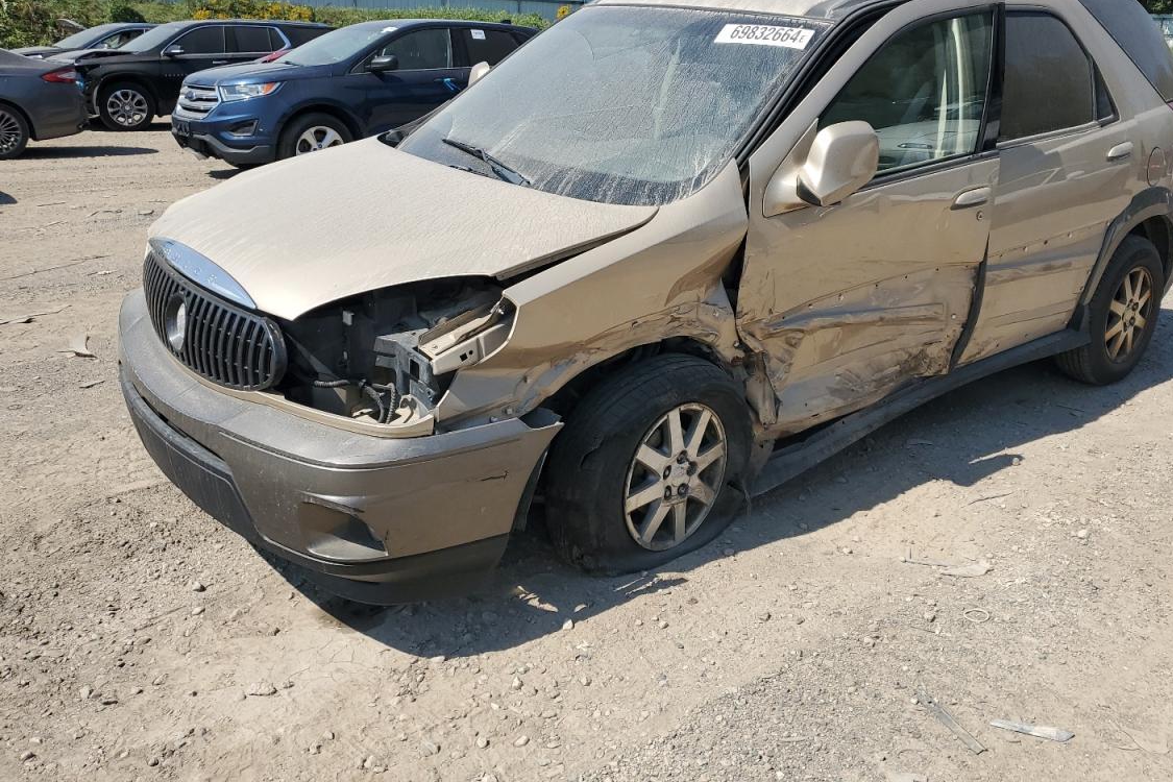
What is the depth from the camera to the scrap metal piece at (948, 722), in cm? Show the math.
Opposite edges: (919, 693), (982, 753)
Real size parallel to the image plane ≈ 24.4 cm
Size in the image = sqrt((982 - 919)^2 + (753 - 693)^2) = 87 px
Focal length ≈ 1070 px
Depth = focal length * real size / size in the image = 1070 * 24.4 / 87 = 300.1 cm
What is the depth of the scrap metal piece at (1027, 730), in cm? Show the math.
Opposite edges: (990, 724), (1073, 737)
Real size parallel to the image plane ≈ 23.2 cm
Size in the image = sqrt((1073 - 990)^2 + (737 - 724)^2) = 84 px
Depth = focal length * real size / size in the image = 1070 * 23.2 / 84 = 295.5 cm
